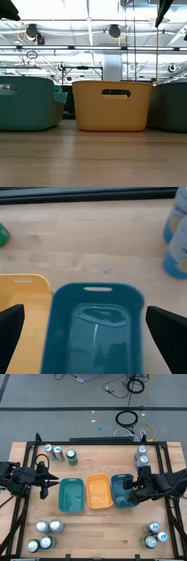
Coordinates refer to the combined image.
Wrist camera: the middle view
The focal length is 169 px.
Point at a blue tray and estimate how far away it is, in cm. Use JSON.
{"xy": [93, 327], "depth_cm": 31.9}
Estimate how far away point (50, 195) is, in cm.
47.4
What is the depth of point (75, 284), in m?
0.28
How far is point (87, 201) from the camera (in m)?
0.45
